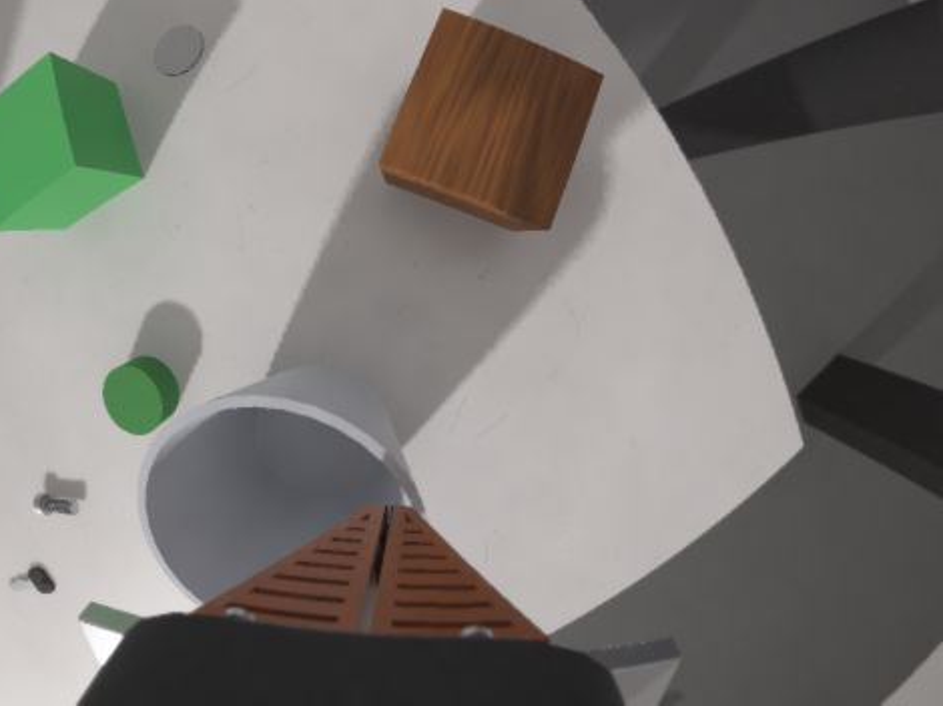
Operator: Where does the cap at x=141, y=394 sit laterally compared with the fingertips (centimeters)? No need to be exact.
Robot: 11 centimeters left.
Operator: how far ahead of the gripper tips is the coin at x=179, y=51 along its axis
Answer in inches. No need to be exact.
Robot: Roughly 3 inches.
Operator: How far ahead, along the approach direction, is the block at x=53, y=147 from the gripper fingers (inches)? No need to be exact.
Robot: Roughly 1 inch.
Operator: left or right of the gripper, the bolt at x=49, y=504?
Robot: Left.
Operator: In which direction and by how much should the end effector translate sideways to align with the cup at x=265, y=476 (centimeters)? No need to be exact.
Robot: 6 centimeters left.
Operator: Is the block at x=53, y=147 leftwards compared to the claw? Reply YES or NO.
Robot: YES.
